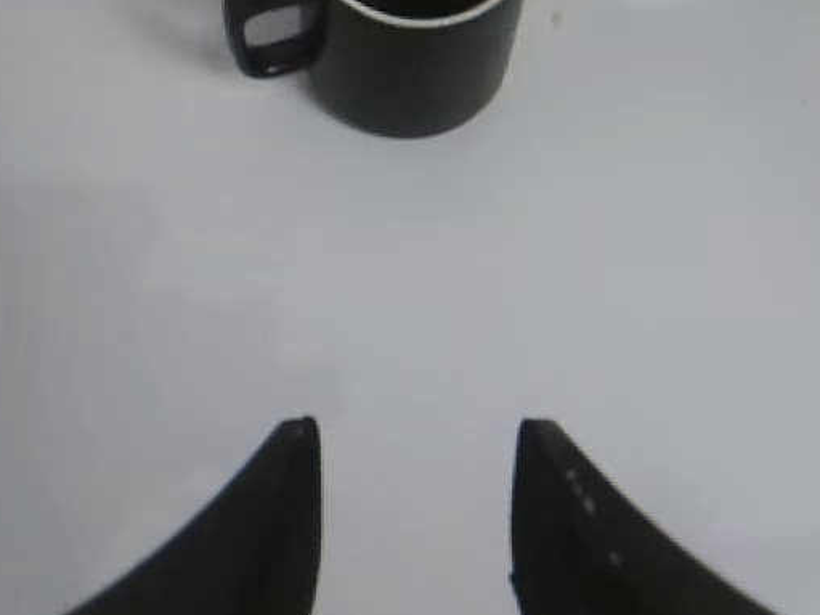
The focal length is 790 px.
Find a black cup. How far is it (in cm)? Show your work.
Position in the image: (401, 76)
Edge pixels: (225, 22), (517, 22)
Apparent size = 517 − 225 = 292 px
True size ≈ 10.4 cm
Distance = focal length × true size / apparent size = 790 × 10.4 / 292 = 28.1 cm
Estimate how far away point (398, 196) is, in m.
0.327
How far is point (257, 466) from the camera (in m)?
0.099
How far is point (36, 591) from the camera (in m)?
0.283
